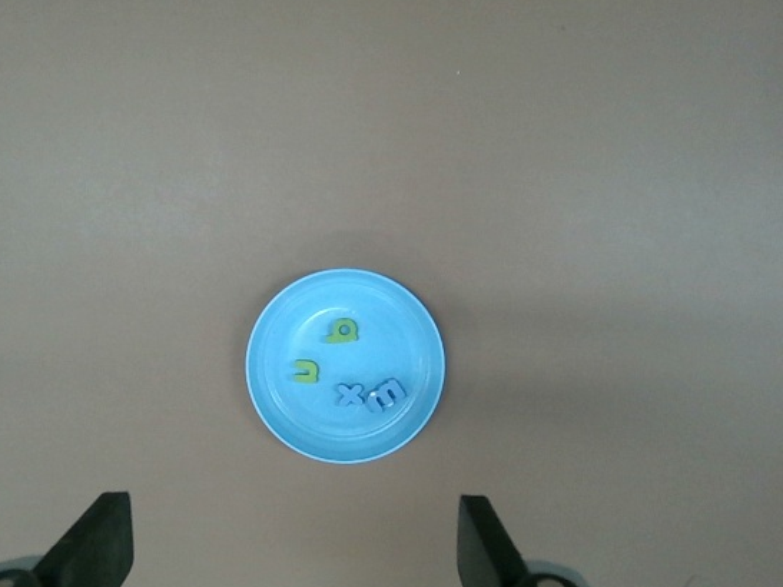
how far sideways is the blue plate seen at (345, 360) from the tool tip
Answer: right by 1.0 in
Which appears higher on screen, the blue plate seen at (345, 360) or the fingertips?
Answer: the blue plate seen at (345, 360)
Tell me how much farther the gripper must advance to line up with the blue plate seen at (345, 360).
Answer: 16.3 in
